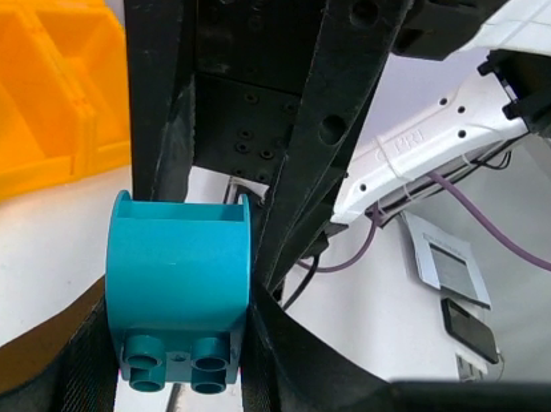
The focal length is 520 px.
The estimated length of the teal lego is 0.045 m.
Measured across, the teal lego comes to 0.031 m.
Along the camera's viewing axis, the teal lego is 0.114 m out.
